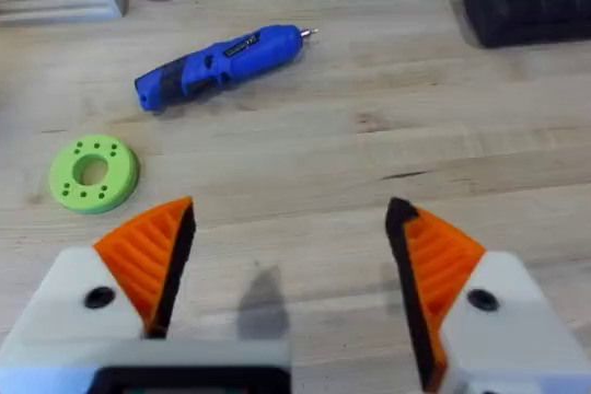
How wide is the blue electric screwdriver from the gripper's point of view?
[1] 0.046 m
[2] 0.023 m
1
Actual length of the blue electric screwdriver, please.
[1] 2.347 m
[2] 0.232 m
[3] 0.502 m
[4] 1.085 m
2
